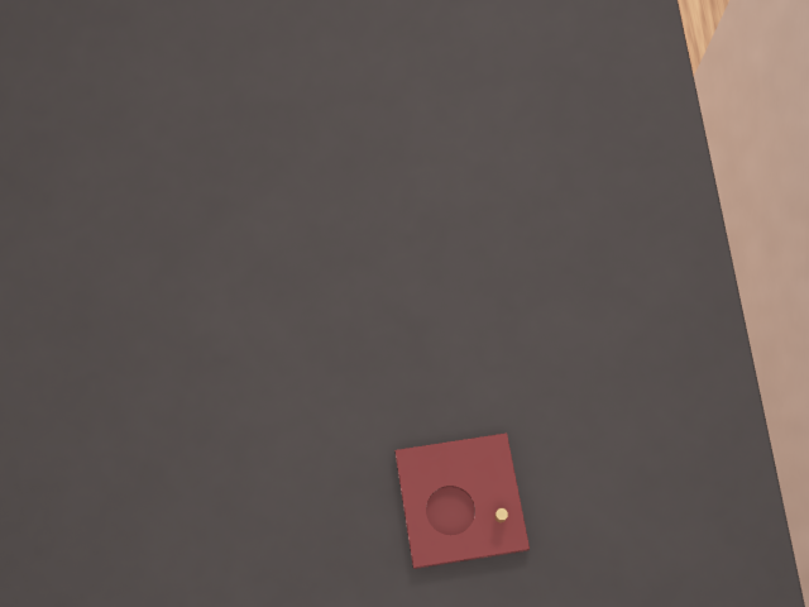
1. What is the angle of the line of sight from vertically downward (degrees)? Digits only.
21
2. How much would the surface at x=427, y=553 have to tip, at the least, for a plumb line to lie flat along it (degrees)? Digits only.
90
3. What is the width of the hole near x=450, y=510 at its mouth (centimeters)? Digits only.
4
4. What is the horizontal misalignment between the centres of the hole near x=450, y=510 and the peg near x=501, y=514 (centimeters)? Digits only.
4
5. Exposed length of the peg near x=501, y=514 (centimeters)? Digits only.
1
